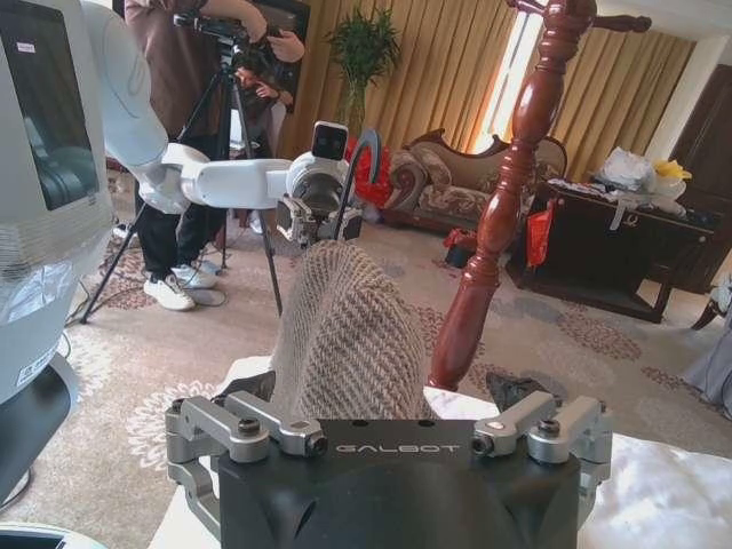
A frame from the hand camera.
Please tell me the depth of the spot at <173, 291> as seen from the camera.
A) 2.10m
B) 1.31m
A
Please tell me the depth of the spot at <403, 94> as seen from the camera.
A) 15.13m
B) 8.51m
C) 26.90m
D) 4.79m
D
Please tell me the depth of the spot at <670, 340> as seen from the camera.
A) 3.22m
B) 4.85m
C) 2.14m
A
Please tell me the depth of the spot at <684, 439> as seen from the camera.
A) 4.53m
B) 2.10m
B
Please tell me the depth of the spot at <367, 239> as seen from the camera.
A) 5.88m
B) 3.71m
B
